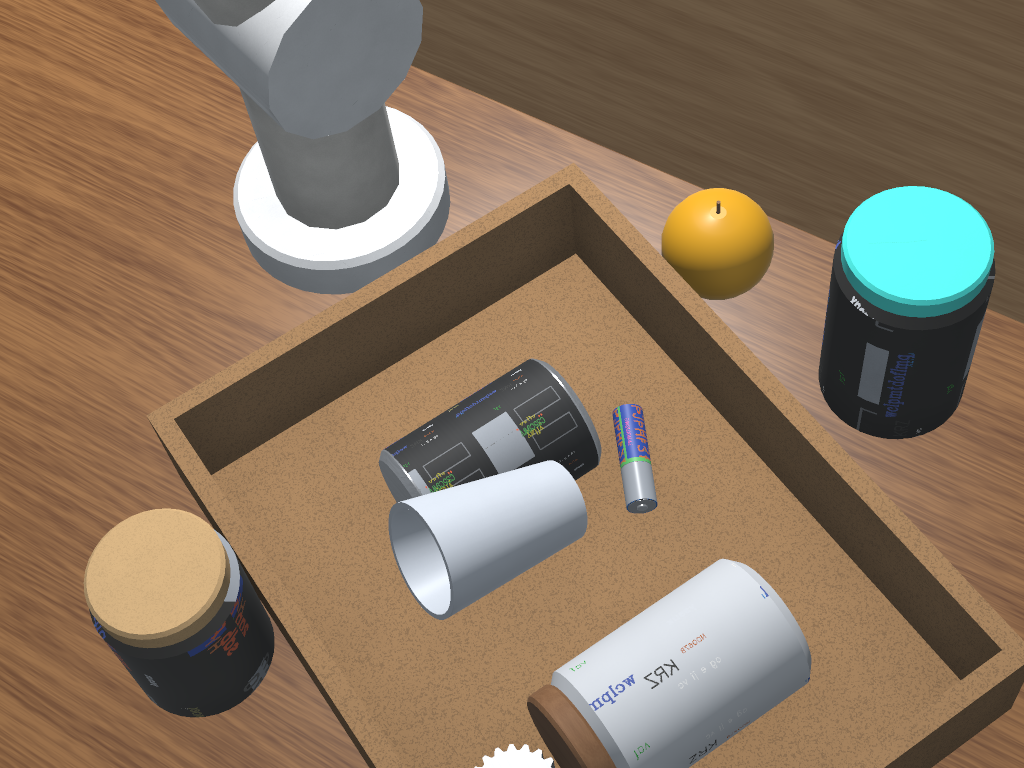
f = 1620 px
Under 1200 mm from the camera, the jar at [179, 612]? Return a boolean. true
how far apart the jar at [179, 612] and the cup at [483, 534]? 159 mm
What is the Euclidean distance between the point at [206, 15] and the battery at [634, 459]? 348 mm
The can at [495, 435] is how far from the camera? 897 mm
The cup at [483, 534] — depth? 833 mm
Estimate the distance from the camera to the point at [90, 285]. 1075 mm
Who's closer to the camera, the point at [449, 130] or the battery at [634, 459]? the battery at [634, 459]
